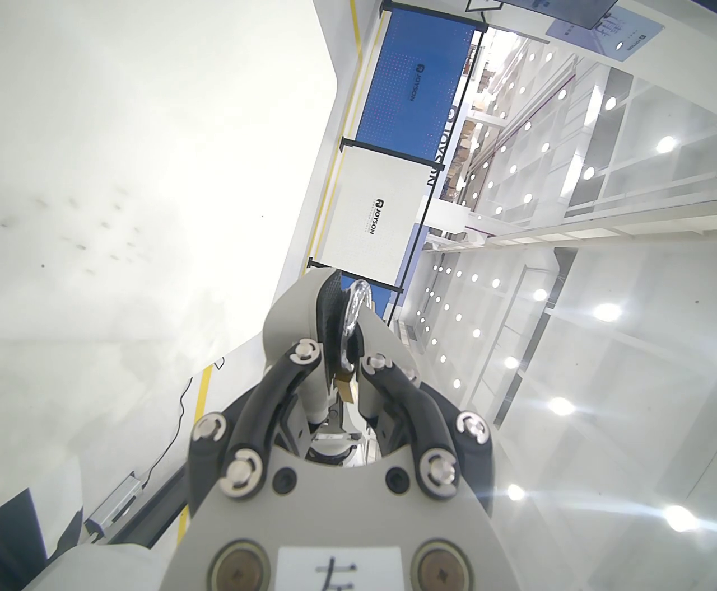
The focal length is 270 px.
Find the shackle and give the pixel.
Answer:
(354, 304)

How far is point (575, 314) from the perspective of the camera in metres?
5.59

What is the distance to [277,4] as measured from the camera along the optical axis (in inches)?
11.44

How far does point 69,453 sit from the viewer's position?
0.24m

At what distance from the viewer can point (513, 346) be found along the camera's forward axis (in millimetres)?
6831

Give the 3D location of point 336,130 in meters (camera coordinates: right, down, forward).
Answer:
(-0.126, -1.704, 2.730)

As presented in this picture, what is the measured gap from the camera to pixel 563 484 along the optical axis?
4.89 meters

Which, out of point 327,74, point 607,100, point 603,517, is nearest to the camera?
point 327,74

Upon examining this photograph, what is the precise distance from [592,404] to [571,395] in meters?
0.43

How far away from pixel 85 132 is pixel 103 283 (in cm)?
12.1

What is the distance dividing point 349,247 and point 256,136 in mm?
2892

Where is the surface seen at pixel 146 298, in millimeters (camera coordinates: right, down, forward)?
(-215, 3, 277)

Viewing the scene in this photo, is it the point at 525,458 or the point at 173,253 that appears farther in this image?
the point at 525,458

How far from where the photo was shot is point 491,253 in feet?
27.29

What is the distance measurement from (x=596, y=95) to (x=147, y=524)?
31.079ft

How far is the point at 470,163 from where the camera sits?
28.721 ft

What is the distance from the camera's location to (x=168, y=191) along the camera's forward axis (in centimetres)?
25.5

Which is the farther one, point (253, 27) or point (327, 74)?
point (327, 74)
